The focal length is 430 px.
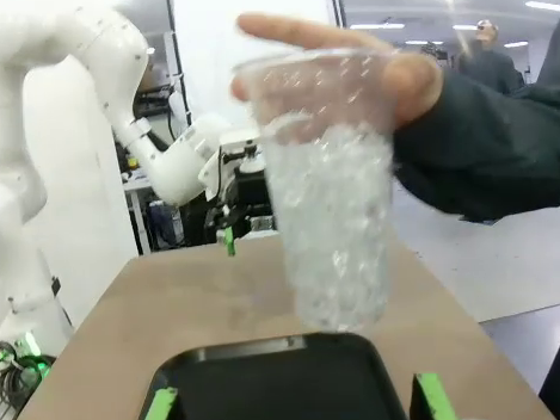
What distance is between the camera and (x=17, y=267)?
68.2 centimetres

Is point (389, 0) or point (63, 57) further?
point (389, 0)

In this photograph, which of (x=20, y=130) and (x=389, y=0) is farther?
(x=389, y=0)

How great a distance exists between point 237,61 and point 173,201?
1.667 metres

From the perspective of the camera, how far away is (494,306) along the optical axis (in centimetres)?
217.5

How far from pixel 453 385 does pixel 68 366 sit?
1.631 feet

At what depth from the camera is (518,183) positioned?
0.319m

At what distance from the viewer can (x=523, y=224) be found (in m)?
3.355

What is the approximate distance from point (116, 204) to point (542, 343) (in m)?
2.142

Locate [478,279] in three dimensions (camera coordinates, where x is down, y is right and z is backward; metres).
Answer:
(0.422, 1.273, -2.512)

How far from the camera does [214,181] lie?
0.627 meters

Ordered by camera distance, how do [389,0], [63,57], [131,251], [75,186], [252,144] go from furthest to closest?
[389,0]
[131,251]
[75,186]
[63,57]
[252,144]

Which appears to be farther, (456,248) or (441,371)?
(456,248)

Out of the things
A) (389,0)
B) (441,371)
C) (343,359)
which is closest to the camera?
(441,371)

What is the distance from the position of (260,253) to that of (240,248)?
0.057m

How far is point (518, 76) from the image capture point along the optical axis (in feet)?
10.594

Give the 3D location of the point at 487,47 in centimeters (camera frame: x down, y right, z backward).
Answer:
(-140.3, 174.0, -314.0)

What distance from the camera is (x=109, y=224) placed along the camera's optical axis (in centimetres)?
170.0

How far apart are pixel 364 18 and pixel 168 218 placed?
4323 mm

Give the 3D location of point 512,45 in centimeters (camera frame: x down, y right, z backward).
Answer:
(-288.9, 396.5, -621.8)

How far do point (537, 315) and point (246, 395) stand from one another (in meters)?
2.209

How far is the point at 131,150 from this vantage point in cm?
68.2

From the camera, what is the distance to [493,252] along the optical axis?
2.873 meters
